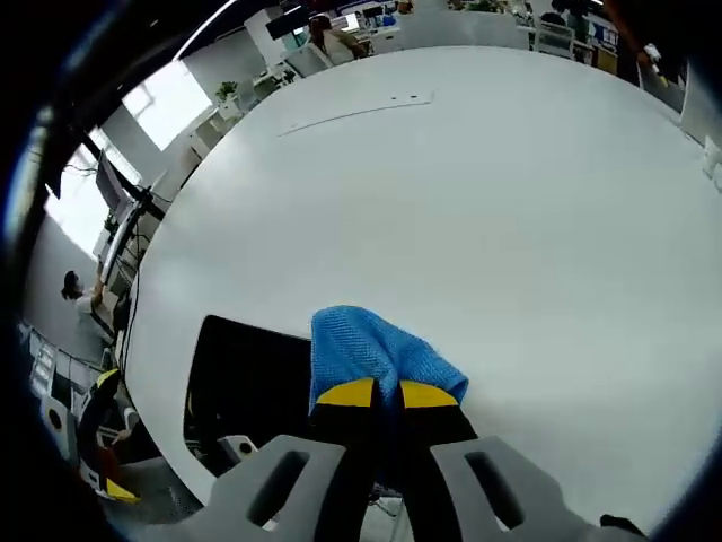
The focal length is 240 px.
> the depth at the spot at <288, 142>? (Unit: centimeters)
35.0 centimeters
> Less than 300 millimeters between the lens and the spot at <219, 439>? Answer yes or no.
Yes
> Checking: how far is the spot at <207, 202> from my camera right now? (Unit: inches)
14.2 inches
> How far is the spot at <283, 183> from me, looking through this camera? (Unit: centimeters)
27.7 centimeters
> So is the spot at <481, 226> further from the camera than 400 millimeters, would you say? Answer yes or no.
No
